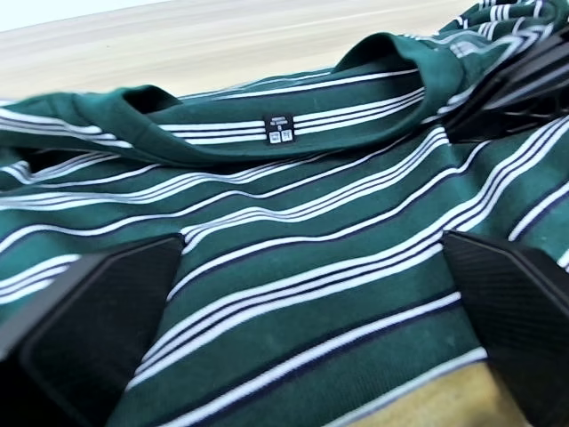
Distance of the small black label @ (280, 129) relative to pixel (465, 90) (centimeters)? 9.8 centimeters
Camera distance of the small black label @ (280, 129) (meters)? 0.148 meters
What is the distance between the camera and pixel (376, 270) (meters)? 0.100 meters
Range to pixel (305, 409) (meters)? 0.071 meters
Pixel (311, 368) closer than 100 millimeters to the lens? Yes
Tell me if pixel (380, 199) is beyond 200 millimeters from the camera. No
